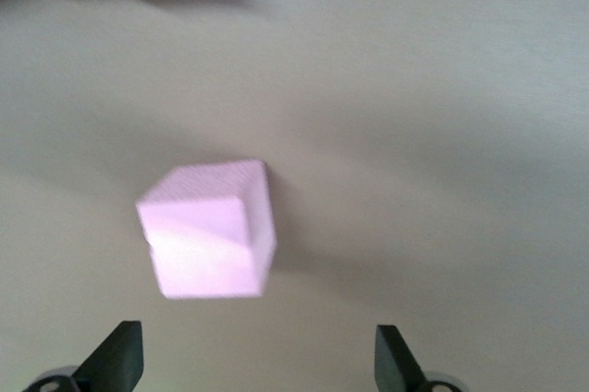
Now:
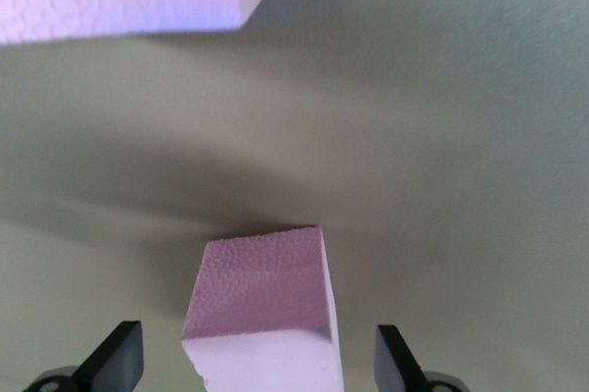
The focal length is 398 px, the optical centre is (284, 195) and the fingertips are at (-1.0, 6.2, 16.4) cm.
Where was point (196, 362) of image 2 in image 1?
[147, 231]
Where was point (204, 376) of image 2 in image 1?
[151, 244]
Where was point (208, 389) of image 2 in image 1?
[154, 261]
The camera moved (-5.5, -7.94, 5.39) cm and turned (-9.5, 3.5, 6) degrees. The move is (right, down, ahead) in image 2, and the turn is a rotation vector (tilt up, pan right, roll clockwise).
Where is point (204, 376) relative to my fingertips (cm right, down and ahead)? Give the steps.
In image 1: (151, 244)
Lens distortion: small
With the camera's turn undone = (151, 244) rotated by (9.5, -3.5, -6) degrees = (127, 193)
Parallax in y = 193 - 376 = -183 px
Pixels from centre = 193 - 195 = -2 px
Depth = (focal length * move down - pixels from centre * move ahead) / parallax = (398 * (-7.94) - (-2) * 5.39) / (-183) = (-3160.12 - (-10.78)) / (-183) = -3149.34 / (-183) = 17.2 cm
Right of the camera = (x - centre x) * depth / focal length = (204 - 284) * 17.2 / 398 = -3.5 cm
Down from the camera = (y - centre y) * depth / focal length = (376 - 195) * 17.2 / 398 = 7.8 cm
Offset = (right, down, depth) - fingertips = (-3.5, 7.8, 17.2) - (-1.0, 6.2, 16.4) = (-2.5, 1.6, 0.8) cm
Between the fingers? maybe
